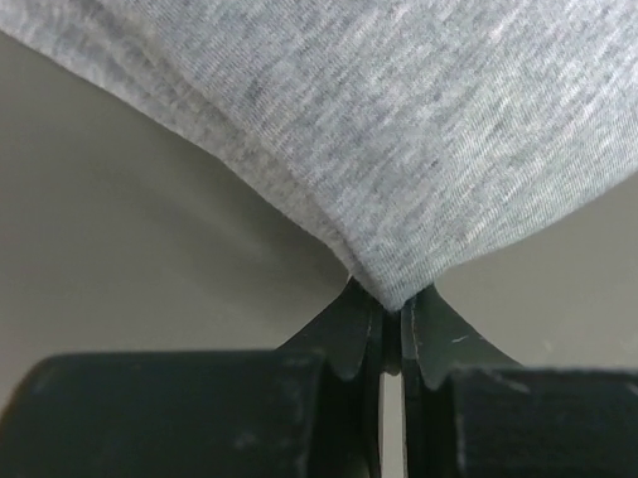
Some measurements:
How far should the hand move laterally to line up with the grey cloth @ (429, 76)? From here, 0.9 centimetres to the right.
If the gripper moves 6 centimetres in the direction it points, is it still short of the grey cloth, or not? (yes/no) No.
